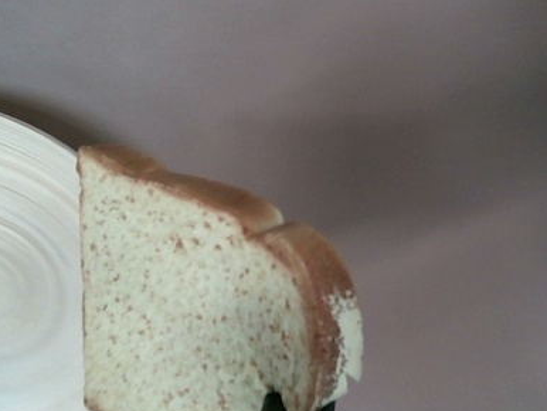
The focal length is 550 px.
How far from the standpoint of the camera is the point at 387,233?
1.449 ft

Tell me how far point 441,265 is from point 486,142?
0.110 meters

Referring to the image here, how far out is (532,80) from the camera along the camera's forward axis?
0.402 metres

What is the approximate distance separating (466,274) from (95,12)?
34.8cm

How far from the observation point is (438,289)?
1.506 feet

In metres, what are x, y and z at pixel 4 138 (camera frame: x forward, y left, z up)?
(0.377, 0.172, 0.043)

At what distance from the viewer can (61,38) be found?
394 millimetres

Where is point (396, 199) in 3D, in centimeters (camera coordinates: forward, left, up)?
(43.2, -9.9, 0.5)

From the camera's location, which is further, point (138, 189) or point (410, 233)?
point (410, 233)

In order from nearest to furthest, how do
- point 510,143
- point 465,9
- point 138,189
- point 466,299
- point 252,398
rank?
point 252,398 < point 138,189 < point 465,9 < point 510,143 < point 466,299

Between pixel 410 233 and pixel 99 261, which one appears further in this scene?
pixel 410 233

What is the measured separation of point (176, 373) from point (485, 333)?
376 mm

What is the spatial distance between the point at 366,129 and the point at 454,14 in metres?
0.103

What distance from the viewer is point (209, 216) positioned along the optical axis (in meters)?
0.159

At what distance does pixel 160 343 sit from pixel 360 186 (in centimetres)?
27.5

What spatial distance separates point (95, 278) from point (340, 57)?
26.2 centimetres

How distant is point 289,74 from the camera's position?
1.316 ft

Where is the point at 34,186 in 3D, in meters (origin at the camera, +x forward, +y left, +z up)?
(0.394, 0.161, 0.013)

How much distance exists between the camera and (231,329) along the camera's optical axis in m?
0.158

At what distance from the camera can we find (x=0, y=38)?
0.394 m

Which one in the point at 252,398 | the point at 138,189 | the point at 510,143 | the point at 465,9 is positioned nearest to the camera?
the point at 252,398

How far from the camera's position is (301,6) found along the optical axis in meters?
0.387

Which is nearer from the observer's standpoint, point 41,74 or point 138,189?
point 138,189
